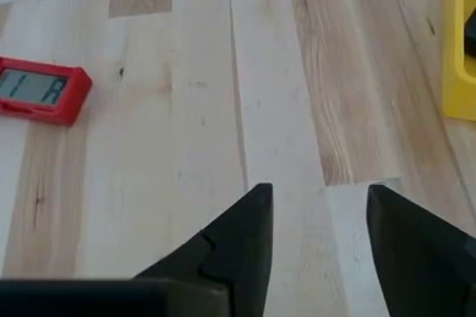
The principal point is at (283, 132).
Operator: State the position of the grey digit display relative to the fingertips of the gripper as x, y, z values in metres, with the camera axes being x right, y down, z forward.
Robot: -0.176, -0.049, 0.140
